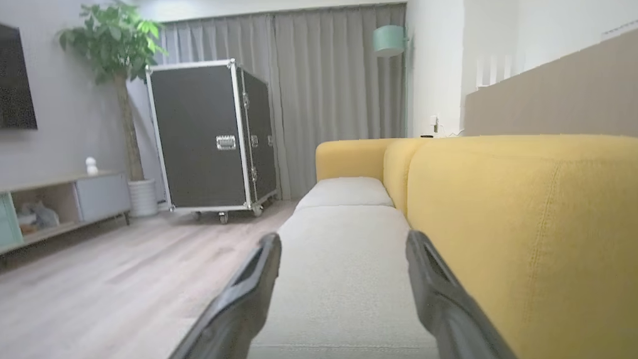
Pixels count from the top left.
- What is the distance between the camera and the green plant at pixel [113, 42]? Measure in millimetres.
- The camera is 2901 mm from the green plant at pixel [113, 42].
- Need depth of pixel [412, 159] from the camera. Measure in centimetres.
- Close to 146.7 cm.
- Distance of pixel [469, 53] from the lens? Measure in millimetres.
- 1611 mm from the camera.
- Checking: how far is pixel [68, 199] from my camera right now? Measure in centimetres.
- It's roughly 239.4 cm from the lens.
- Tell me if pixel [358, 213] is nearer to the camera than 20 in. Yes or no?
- No.
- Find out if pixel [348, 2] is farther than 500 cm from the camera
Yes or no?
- No.
